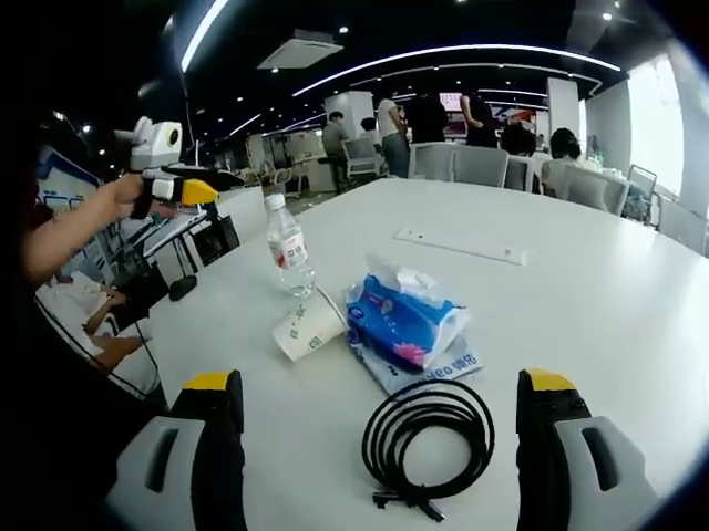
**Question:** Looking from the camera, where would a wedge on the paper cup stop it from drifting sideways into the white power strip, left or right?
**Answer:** right

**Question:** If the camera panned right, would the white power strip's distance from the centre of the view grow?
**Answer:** no

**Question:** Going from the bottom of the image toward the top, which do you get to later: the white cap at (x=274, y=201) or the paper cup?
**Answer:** the white cap

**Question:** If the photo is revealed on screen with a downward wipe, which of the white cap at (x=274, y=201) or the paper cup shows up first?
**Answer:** the white cap

